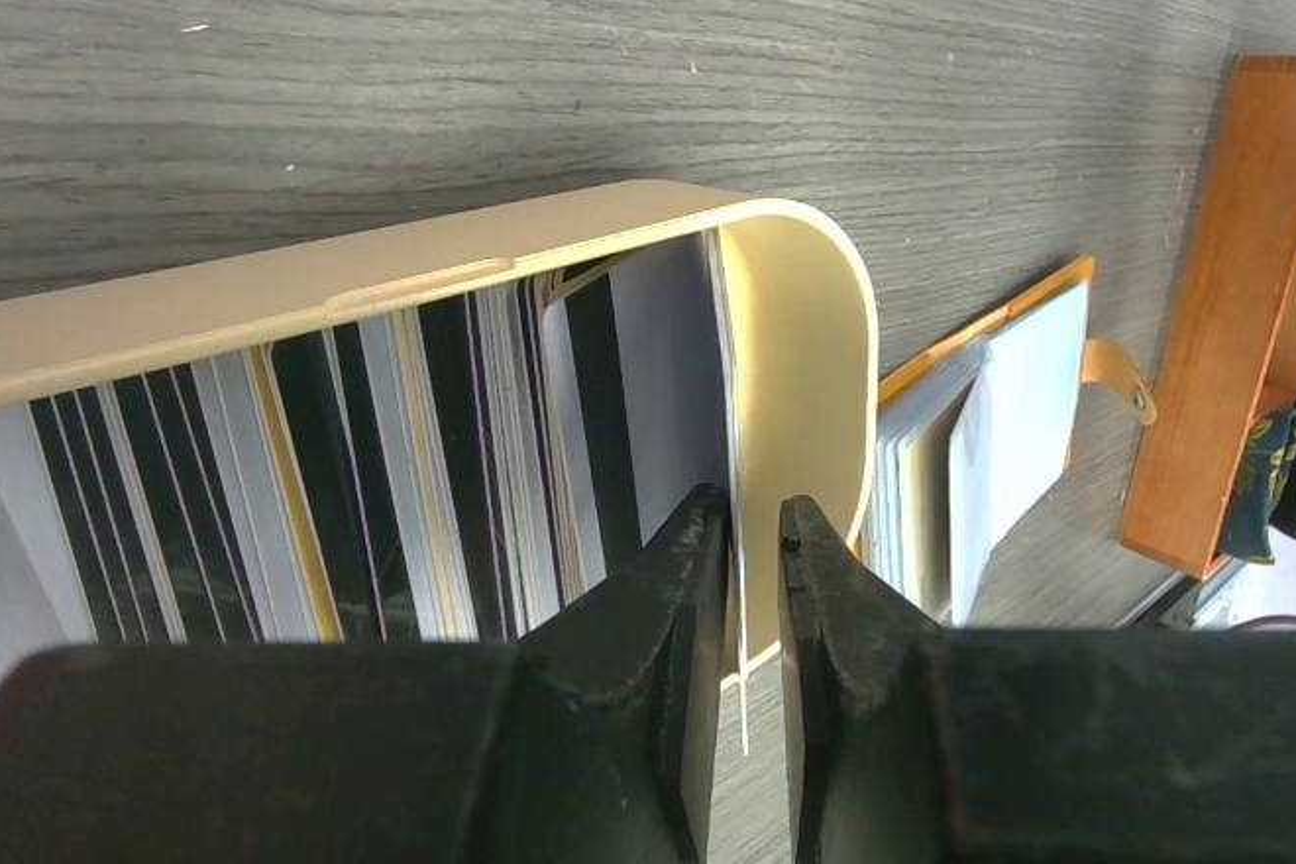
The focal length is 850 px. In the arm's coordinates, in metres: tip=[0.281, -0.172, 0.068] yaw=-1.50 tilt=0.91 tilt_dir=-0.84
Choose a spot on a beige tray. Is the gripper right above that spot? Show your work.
Beige tray: at (24, 348)
Going straight down, the gripper lands at: (571, 417)
Offset right in the image ≈ -0.087 m
Offset up in the image ≈ 0.042 m
Image right, in the arm's axes = (cos(yaw), sin(yaw)) = (cos(-1.50), sin(-1.50)) = (0.071, -0.997)
Image up, in the arm's axes = (-sin(yaw), cos(yaw)) = (0.997, 0.071)
Move = offset right * image right + offset up * image up = -0.087 * (0.071, -0.997) + 0.042 * (0.997, 0.071) = (0.036, 0.090) m
Goal = tip + move = (0.281, -0.172) + (0.036, 0.090) = (0.317, -0.082) m
Length of the move = sqrt(0.036^2 + 0.090^2) = 0.097 m
Lined up (within 0.02 m)? 0.097 >= 0.02, so no
